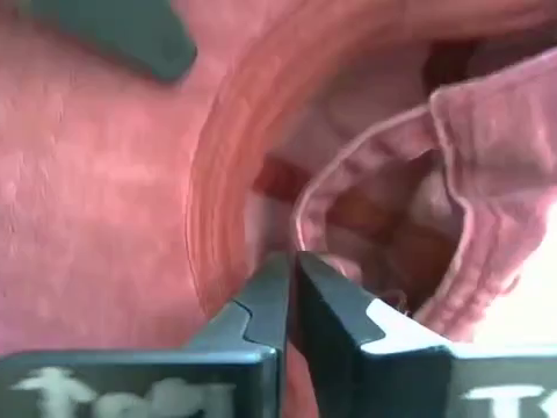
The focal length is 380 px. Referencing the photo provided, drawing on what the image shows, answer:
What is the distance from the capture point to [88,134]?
0.325 feet

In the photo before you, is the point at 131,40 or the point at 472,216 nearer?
the point at 131,40

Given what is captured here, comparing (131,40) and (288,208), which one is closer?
(131,40)

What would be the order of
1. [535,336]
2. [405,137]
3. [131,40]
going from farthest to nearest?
[535,336] > [405,137] > [131,40]

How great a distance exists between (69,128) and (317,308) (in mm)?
79

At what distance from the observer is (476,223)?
110 mm

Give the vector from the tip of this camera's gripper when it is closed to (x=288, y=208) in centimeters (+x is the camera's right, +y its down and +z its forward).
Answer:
(-0.3, -1.9, 0.8)

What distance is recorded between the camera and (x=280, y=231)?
0.118 meters

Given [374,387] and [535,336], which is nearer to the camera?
[374,387]

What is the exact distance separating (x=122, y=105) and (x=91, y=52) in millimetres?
14

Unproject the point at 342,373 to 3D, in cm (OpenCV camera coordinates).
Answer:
(1.2, 3.0, 6.8)

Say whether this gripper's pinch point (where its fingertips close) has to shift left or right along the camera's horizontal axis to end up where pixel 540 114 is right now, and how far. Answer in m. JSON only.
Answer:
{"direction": "right", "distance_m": 0.060}

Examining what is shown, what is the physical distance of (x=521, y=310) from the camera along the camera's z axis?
128 millimetres

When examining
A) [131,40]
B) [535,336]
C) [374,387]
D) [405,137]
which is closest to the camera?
[374,387]

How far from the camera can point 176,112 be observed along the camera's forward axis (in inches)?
4.06

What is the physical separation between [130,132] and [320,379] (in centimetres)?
7.8

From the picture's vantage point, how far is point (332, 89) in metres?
0.113

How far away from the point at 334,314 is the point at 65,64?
0.293 feet

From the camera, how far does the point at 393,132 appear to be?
0.350 ft

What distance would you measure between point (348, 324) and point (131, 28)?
8.0 cm

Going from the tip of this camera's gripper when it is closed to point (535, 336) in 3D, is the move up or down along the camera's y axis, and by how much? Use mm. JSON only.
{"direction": "down", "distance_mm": 24}

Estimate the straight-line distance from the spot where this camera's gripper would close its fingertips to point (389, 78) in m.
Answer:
0.063

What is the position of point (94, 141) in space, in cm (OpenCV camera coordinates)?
(-5.0, -1.8, 10.0)

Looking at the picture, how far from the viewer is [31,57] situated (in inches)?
3.63

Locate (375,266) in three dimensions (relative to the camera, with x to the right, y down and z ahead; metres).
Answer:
(0.030, 0.018, 0.120)

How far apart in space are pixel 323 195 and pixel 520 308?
78 millimetres

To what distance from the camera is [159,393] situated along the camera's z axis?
1.38 inches
